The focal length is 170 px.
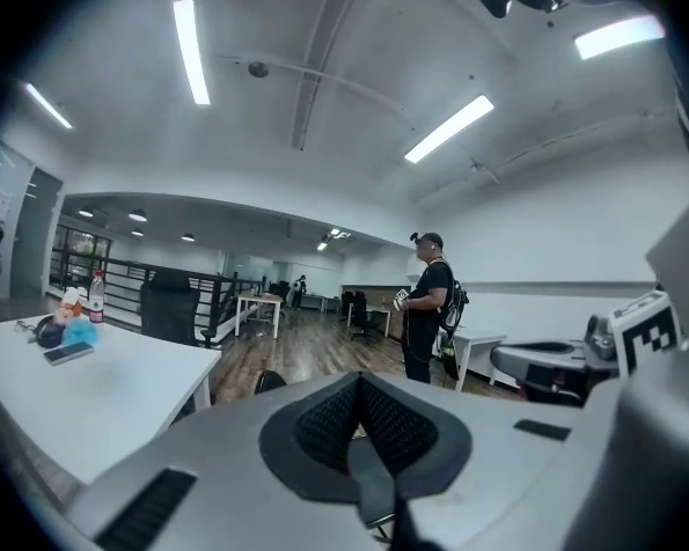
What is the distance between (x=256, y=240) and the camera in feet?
17.582

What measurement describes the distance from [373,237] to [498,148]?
98.26 inches

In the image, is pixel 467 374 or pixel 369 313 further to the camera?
pixel 369 313

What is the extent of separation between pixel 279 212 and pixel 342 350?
264.2 cm

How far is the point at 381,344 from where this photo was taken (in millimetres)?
3755

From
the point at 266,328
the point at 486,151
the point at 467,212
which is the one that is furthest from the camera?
the point at 266,328

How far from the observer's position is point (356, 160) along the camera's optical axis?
2952mm

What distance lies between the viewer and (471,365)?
7.208ft

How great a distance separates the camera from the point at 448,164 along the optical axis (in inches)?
90.44

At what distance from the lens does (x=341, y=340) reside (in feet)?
12.143

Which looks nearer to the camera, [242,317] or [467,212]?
[467,212]

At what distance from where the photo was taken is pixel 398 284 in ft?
14.340

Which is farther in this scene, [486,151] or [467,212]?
[467,212]

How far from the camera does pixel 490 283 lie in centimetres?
212.5

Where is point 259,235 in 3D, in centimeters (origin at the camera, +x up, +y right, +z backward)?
(130.8, -273.9, -539.4)

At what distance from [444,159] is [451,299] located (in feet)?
7.804

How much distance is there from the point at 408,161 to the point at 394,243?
1.530 metres

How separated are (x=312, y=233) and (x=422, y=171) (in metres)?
4.023

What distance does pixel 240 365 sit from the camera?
6.123 ft

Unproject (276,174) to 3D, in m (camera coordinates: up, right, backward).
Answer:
(1.730, -1.174, -2.706)

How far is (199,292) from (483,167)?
361.0 cm

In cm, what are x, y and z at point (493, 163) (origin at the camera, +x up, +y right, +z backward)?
(170.0, 214.8, -183.1)

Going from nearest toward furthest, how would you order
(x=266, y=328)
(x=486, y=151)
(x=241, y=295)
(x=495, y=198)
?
(x=486, y=151)
(x=495, y=198)
(x=241, y=295)
(x=266, y=328)
